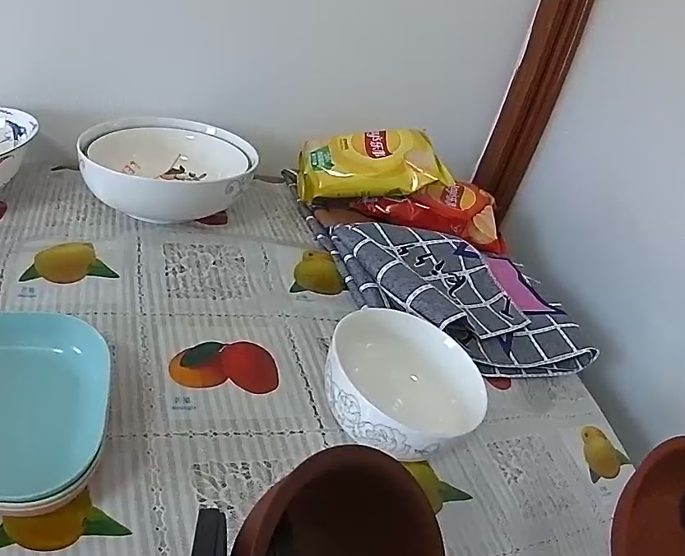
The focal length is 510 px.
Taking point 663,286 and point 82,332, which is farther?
point 663,286

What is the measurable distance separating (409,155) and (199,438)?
432 millimetres

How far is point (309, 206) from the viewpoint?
0.62 metres

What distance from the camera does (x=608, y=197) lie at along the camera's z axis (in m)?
0.67

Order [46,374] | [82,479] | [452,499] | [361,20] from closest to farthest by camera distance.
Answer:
[82,479]
[46,374]
[452,499]
[361,20]

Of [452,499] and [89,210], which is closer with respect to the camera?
[452,499]

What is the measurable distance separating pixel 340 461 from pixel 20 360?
0.908ft

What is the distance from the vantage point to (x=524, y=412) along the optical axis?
1.506 feet

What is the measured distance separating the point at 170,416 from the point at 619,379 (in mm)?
601

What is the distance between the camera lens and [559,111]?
73.8cm

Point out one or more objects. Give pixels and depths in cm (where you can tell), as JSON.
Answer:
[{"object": "table", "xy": [165, 284], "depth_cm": 43.1}, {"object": "folded checked cloth", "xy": [461, 294]}, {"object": "white bowl", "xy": [401, 391], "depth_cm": 38.6}, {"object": "brown bowl", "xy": [354, 540], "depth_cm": 12.4}]

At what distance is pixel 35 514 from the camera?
22.1cm

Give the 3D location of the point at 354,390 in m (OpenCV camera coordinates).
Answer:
(0.008, 0.070, 0.314)

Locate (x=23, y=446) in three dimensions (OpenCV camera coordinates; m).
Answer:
(-0.191, 0.095, 0.248)

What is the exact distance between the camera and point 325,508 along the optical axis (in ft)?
0.40

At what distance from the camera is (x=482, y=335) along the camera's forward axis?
48.1cm

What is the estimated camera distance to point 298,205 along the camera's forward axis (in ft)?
2.09

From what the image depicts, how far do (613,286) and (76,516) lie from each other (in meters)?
0.70
